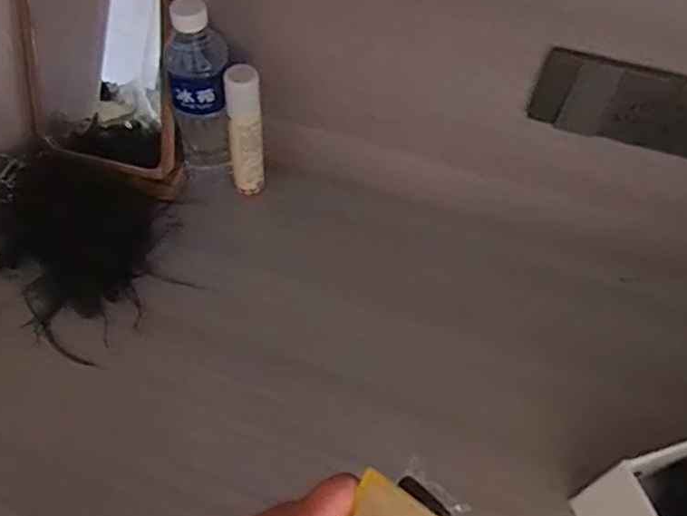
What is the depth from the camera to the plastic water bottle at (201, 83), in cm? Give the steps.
Edge pixels: (194, 0), (196, 171)
Real span across the line of sight ~ 17.6 cm
Apparent span = sqrt((196 - 194)**2 + (171 - 0)**2) = 171 px
Focal length ~ 660 px
Depth = focal length * real span / apparent span = 660 * 17.6 / 171 = 67.9 cm
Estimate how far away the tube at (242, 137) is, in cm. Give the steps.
Edge pixels: (240, 64), (249, 195)
Real span across the line of sight ~ 13.4 cm
Apparent span = sqrt((249 - 240)**2 + (195 - 64)**2) = 131 px
Depth = focal length * real span / apparent span = 660 * 13.4 / 131 = 67.5 cm
